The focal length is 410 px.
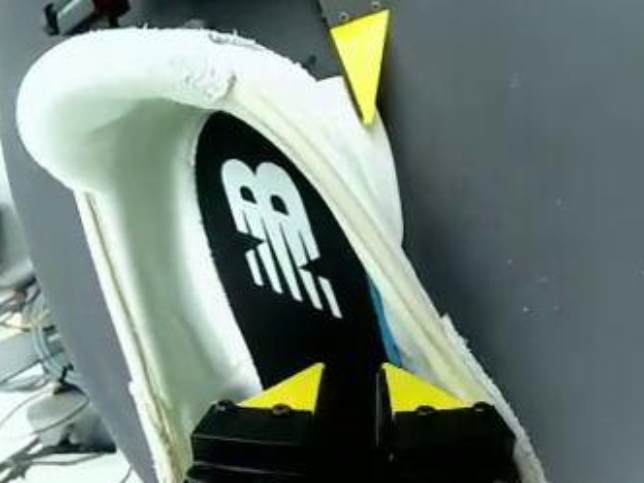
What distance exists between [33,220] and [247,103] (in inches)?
8.42

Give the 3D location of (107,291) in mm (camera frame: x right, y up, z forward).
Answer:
(-62, -15, 106)

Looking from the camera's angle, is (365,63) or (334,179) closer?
(334,179)

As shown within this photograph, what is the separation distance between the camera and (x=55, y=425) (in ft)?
2.77

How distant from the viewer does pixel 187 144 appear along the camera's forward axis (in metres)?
0.12

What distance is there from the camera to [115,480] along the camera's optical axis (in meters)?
0.84

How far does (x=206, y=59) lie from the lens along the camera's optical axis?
75 mm

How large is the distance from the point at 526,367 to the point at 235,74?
0.561ft

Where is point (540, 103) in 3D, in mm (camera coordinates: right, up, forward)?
(90, 57, 147)

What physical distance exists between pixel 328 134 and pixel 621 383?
190mm

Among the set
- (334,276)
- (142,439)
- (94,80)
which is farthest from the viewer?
(142,439)

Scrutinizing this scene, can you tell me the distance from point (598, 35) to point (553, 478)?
229 mm

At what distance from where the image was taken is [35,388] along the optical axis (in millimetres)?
861

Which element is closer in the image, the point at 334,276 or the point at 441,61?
the point at 334,276

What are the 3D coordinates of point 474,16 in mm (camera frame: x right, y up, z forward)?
(63, 95, 146)

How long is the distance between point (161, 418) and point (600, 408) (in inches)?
7.85

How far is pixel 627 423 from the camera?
6.34 inches

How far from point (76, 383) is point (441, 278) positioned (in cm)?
95.7

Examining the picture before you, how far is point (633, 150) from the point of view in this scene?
5.53 inches

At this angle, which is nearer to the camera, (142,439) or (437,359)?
(437,359)

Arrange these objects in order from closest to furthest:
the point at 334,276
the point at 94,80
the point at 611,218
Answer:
the point at 94,80, the point at 334,276, the point at 611,218

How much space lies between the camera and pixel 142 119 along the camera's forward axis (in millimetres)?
94

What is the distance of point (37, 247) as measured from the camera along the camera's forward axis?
0.713 feet
